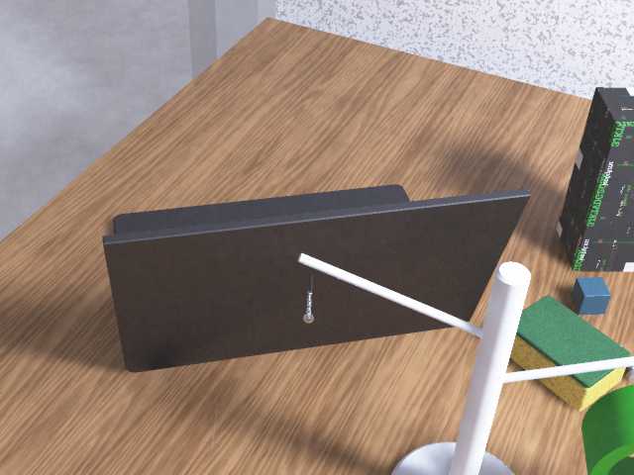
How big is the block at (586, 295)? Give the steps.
Actual span: about 4.1 cm
Opposite edges: (571, 295), (610, 295)
Apparent span = 610 - 571 = 39 px
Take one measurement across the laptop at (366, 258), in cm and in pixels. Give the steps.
Actual span: about 34.2 cm
Opposite edges: (112, 295), (509, 238)
Apparent span = sqrt((509 - 112)^2 + (295 - 238)^2) = 401 px
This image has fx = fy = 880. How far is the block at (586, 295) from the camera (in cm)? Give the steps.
Distance from the camera = focal length * actual span / apparent span = 880 * 4.1 / 39 = 92.5 cm
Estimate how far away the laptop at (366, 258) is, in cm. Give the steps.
Distance from the camera = focal length * actual span / apparent span = 880 * 34.2 / 401 = 75.1 cm
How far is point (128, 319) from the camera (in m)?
0.75
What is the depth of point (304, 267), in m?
0.74
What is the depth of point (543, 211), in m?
1.05
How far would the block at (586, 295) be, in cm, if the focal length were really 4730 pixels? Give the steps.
Distance from the camera = focal length * actual span / apparent span = 4730 * 4.1 / 39 = 497.3 cm
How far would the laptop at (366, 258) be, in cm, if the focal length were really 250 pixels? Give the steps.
Distance from the camera = focal length * actual span / apparent span = 250 * 34.2 / 401 = 21.3 cm
